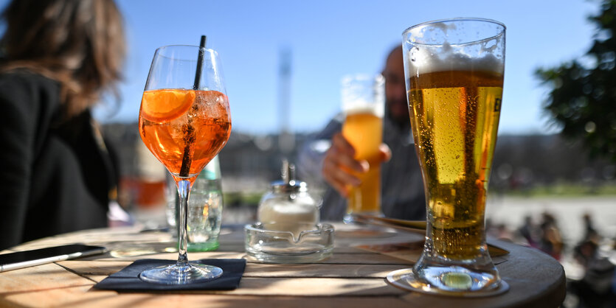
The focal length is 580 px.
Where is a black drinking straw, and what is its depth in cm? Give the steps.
Pixel: (189, 127)
Edge pixels: (183, 177), (203, 35)
Apparent span = sqrt((203 - 183)**2 + (177 - 35)**2) = 143 px
Actual span ~ 13.5 cm
Depth = focal length * actual span / apparent span = 580 * 13.5 / 143 = 54.8 cm
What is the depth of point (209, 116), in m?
0.545
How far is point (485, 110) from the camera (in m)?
0.496
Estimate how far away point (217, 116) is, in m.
0.553
